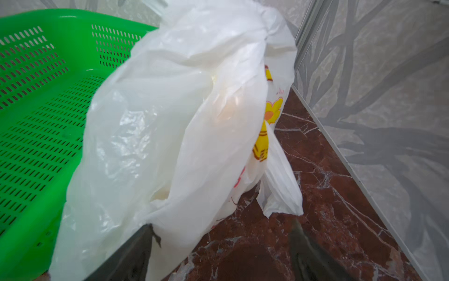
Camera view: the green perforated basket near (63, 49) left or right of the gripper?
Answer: Going by the photo, left.
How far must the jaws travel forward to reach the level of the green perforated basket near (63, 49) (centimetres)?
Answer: It's 26.9 centimetres.
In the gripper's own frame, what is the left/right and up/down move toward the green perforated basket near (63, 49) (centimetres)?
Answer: Move the gripper 29.4 centimetres left and 10.0 centimetres up.
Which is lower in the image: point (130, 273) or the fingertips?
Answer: Point (130, 273) is lower in the image.
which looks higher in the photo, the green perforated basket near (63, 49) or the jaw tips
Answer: In the photo, the green perforated basket near (63, 49) appears higher than the jaw tips.
